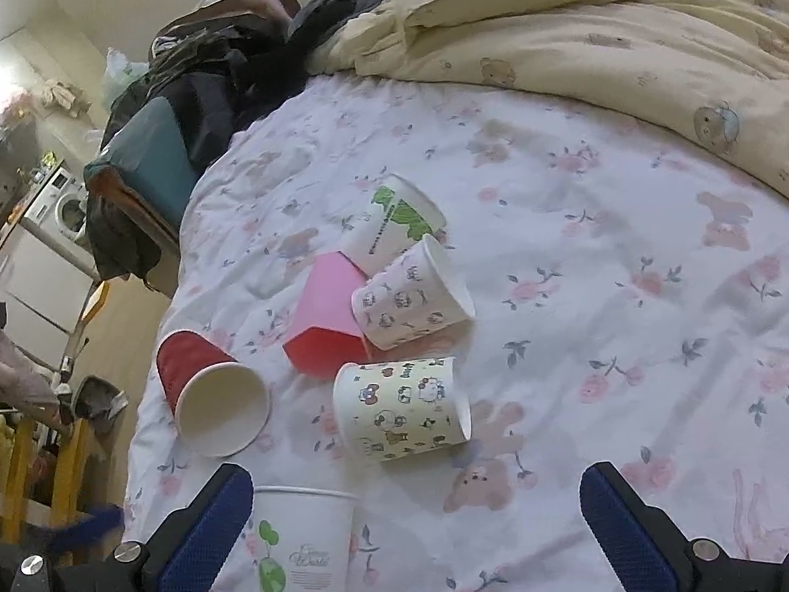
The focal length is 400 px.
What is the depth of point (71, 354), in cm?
180.5
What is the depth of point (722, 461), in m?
0.176
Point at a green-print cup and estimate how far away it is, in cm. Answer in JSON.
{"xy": [303, 529], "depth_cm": 20.7}
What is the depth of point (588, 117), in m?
0.349
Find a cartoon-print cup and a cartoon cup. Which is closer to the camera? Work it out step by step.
Cartoon-print cup: at (397, 409), depth: about 22.4 cm
Cartoon cup: at (419, 294), depth: about 26.2 cm
Compare the depths: 22.4 < 26.2
Closer to the camera: cartoon-print cup
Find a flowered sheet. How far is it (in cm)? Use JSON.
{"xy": [671, 323], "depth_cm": 23.2}
